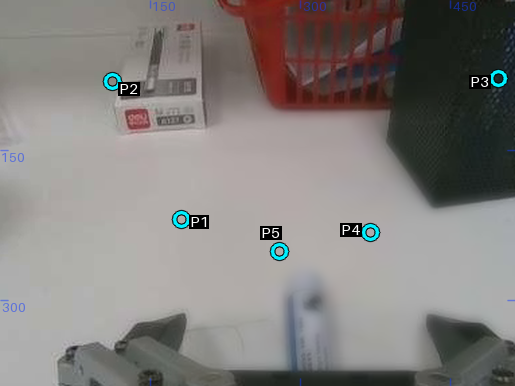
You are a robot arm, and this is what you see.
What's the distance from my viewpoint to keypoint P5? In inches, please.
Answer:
10.2 inches
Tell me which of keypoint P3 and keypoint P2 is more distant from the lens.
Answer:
keypoint P2
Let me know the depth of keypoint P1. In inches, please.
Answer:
11.1 inches
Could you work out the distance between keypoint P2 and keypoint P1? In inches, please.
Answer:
7.3 inches
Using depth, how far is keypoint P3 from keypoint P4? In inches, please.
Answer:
3.7 inches
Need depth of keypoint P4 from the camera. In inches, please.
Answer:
10.5 inches
